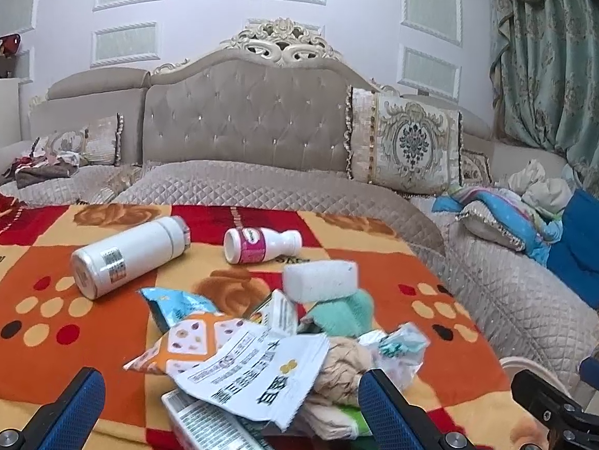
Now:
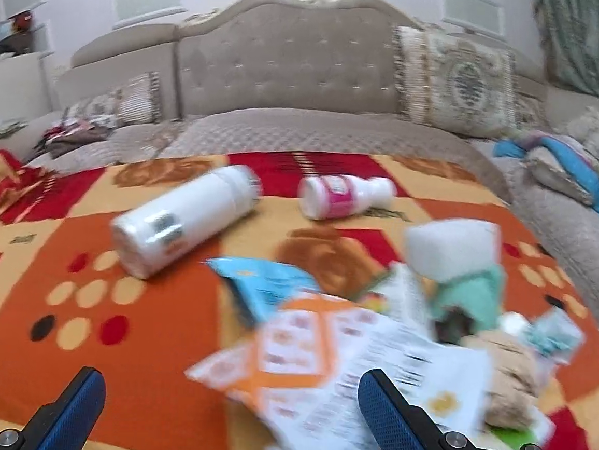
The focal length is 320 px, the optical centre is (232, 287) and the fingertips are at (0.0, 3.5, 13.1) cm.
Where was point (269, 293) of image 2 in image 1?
[179, 311]
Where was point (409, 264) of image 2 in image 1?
[284, 292]
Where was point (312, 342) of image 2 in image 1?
[201, 337]
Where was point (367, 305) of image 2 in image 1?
[249, 319]
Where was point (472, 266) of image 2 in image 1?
[334, 293]
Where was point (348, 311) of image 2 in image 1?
[230, 320]
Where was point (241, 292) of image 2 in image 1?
[160, 310]
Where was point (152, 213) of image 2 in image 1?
[104, 249]
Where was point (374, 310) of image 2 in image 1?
[250, 320]
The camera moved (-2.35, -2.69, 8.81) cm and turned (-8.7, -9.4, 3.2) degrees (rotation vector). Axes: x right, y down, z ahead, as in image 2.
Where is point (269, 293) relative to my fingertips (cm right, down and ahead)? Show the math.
In image 1: (179, 311)
Lens distortion: small
Without the rotation = (179, 311) rotated by (8.7, 9.4, -3.2) degrees = (232, 264)
Disparity in x = 232 − 269 = -37 px
Pixels from centre = 232 − 232 = 0 px
Depth = (focal length × move right − pixels from centre × move ahead) / disparity = (320 × (-2.35) − 0 × 8.81) / (-37) = (-752 − 0) / (-37) = -752 / (-37) = 20.3 cm
Right of the camera = (x − centre x) × depth / focal length = (269 − 232) × 20.3 / 320 = 2.3 cm
Down from the camera = (y − centre y) × depth / focal length = (293 − 287) × 20.3 / 320 = 0.4 cm
From the fingertips = (right, down, depth) − fingertips = (2.3, 0.4, 20.3) − (0.0, 3.5, 13.1) = (2.3, -3.1, 7.2) cm
Is that point where the fingertips would close? no
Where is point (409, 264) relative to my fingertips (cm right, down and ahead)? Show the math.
In image 1: (284, 292)
Lens distortion: too large to triangulate
Depth by eye ≈ 18.7 cm
Right of the camera ≈ 11.6 cm
Down from the camera ≈ -1.5 cm
From the fingertips = (right, down, depth) − fingertips = (11.6, -1.5, 18.7) − (0.0, 3.5, 13.1) = (11.6, -5.0, 5.6) cm
Is that point where the fingertips would close? no
